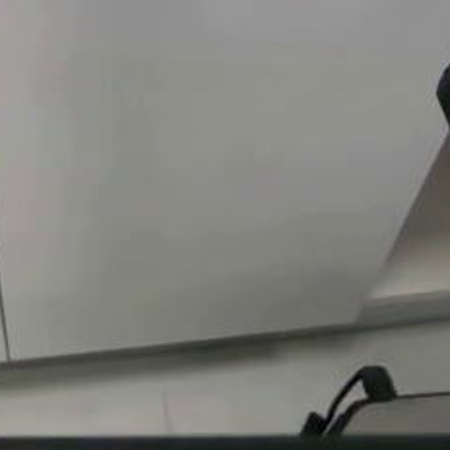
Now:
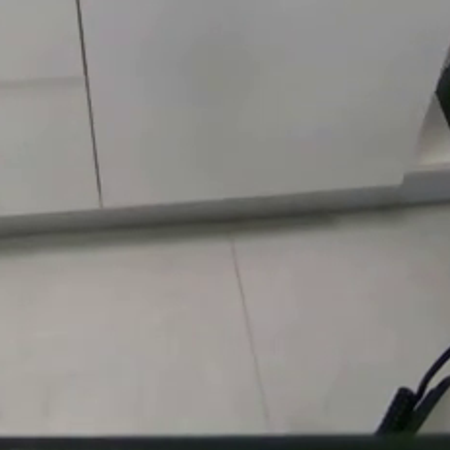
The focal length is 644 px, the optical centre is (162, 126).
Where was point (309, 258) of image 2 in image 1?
[250, 402]
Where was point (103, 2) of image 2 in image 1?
[15, 150]
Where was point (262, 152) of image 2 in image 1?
[203, 298]
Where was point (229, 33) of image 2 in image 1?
[171, 182]
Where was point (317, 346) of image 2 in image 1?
out of view
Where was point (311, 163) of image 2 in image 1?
[257, 307]
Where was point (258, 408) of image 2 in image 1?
out of view
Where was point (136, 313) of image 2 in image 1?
out of view
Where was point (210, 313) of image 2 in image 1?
out of view
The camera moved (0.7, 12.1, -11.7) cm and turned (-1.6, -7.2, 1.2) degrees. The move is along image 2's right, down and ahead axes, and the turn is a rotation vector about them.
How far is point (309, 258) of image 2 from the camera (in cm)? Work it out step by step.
Match in image 1: (250, 402)
Lens distortion: small
With the camera's turn undone = (250, 402) rotated by (1.6, 7.2, -1.2) degrees = (339, 385)
Disparity in y = 385 - 258 = 127 px
Pixels from centre = 385 - 126 = 259 px
Depth = (focal length × move down - pixels from centre × move ahead) / disparity = (644 × 12.1 - 259 × (-11.7)) / 127 = (7792.4 - (-3030.3)) / 127 = 10822.7 / 127 = 85.2 cm
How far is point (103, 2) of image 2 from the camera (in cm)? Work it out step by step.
Match in image 1: (15, 150)
Lens distortion: small
With the camera's turn undone = (15, 150) rotated by (1.6, 7.2, -1.2) degrees = (99, 134)
Disparity in y = 134 - 2 = 132 px
Pixels from centre = 134 - 126 = 8 px
Depth = (focal length × move down - pixels from centre × move ahead) / disparity = (644 × 12.1 - 8 × (-11.7)) / 132 = (7792.4 - (-93.6)) / 132 = 7886 / 132 = 59.7 cm
